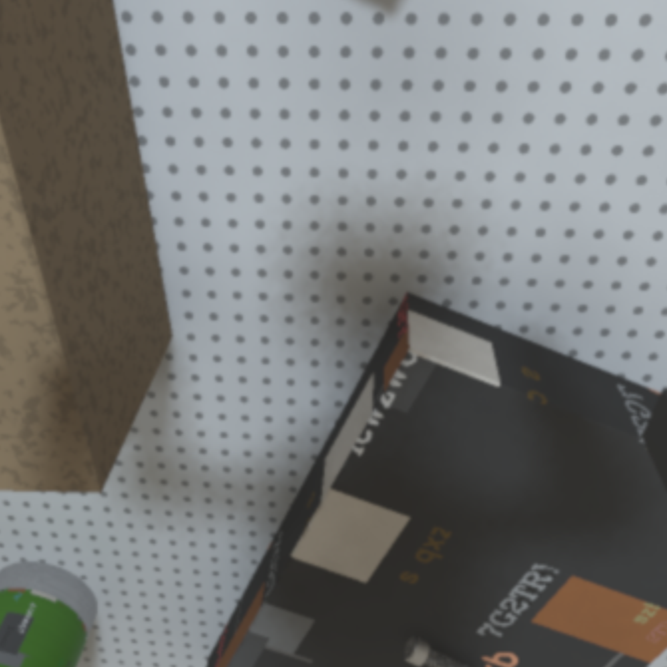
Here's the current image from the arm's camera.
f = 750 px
What distance is the point at (512, 84) from the camera at, in cm?
About 21.3 centimeters
How far is the bolt at pixel (439, 660) from me, looking through this camera, in cm?
About 28.4 centimeters
What is the true 3D distance from the bolt at pixel (439, 660) to the point at (610, 22), in cm?
About 22.5 centimeters
What's the range from the camera to the point at (40, 480), in cm?
About 19.4 centimeters
Please report the distance between the lens and the point at (636, 249). In cm, please.
About 23.8 centimeters
Depth to the point at (664, 194), please. In cm, please.
About 22.8 centimeters
the depth at the point at (251, 333), in cm?
About 26.2 centimeters
